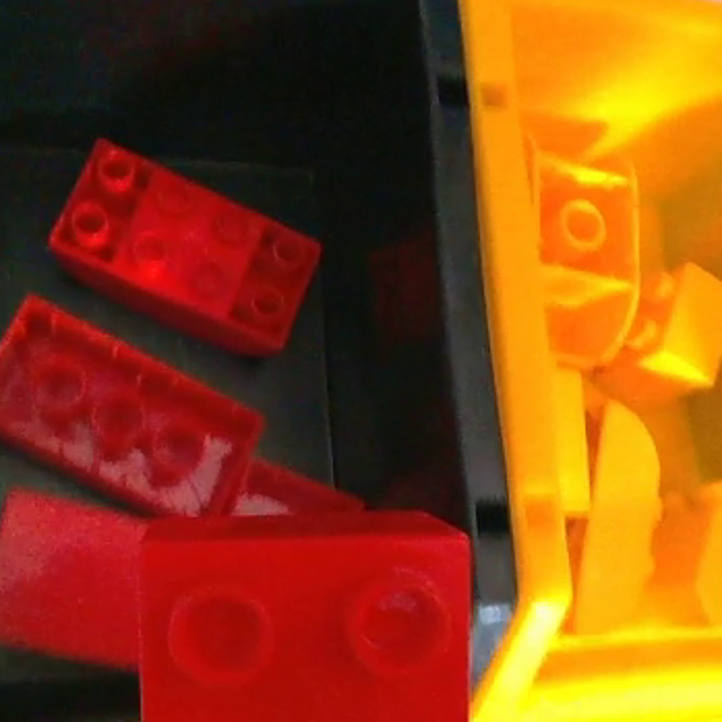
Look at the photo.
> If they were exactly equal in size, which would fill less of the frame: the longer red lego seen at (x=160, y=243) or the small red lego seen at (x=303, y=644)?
The longer red lego
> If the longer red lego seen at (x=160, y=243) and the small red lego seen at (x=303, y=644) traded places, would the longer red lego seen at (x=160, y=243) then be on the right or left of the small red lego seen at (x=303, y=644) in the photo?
Right
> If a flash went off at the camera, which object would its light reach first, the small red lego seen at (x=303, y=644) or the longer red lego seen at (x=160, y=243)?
The small red lego
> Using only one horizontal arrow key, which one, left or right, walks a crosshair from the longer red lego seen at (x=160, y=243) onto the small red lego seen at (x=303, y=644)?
Right
